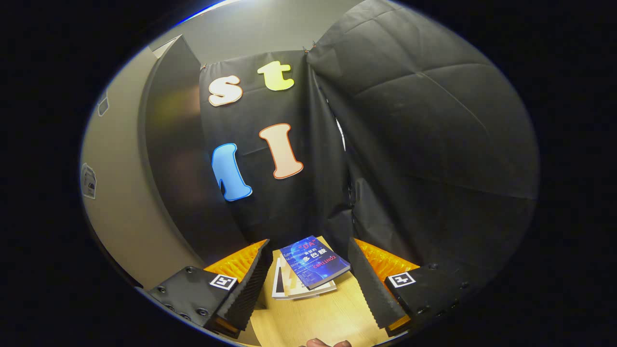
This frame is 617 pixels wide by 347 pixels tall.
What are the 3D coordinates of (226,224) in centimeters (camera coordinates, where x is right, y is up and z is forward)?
(-26.8, -17.4, 42.7)

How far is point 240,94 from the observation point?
660mm

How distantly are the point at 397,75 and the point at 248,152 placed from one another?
728 millimetres

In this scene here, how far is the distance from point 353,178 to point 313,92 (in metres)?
0.607

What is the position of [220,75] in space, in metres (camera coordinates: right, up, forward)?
(-0.515, 0.669, 0.590)

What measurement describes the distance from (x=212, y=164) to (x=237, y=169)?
124mm

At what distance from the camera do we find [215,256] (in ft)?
0.863

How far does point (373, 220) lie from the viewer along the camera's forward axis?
27.83 inches

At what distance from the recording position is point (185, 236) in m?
0.195

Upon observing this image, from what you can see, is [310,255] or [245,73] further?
[245,73]

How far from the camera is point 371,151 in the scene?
60.1cm

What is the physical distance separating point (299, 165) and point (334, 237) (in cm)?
53.6

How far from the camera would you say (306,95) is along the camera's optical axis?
2.628 ft

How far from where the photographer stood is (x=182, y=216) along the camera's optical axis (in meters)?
0.216

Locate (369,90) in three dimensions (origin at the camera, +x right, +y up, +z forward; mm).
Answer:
(225, 364, 455)

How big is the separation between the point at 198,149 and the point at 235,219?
461mm

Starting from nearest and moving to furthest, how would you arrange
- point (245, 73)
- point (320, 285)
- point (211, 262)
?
point (211, 262)
point (320, 285)
point (245, 73)

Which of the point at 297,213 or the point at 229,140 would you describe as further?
the point at 297,213

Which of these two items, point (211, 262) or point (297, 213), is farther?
point (297, 213)

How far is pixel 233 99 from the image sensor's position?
0.642 metres

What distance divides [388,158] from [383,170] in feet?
0.210

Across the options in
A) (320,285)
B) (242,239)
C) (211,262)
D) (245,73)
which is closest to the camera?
(211,262)

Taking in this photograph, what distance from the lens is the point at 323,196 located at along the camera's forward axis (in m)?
0.854
